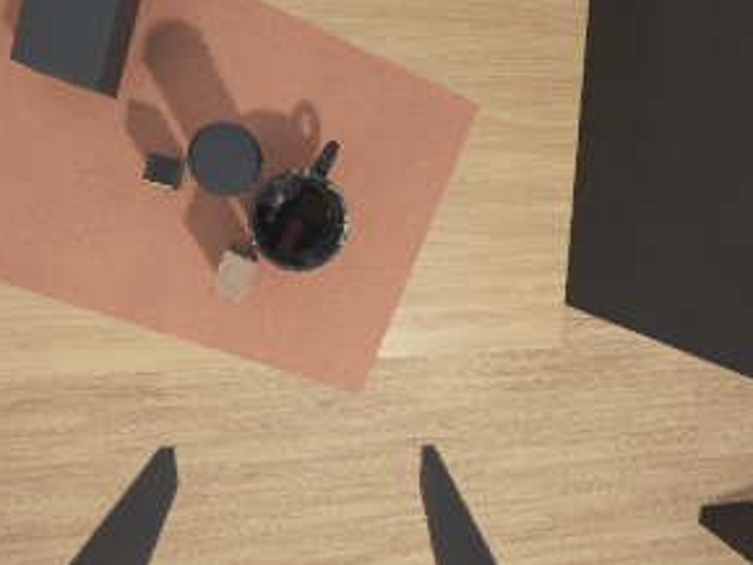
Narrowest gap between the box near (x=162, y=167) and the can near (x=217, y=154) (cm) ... 1.3
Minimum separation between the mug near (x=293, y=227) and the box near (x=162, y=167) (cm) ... 6.3
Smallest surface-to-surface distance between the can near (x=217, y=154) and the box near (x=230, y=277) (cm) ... 4.5
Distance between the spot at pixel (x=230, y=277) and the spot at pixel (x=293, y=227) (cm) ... 10.2
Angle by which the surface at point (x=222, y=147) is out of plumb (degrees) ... 90
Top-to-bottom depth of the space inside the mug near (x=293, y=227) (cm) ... 7.4
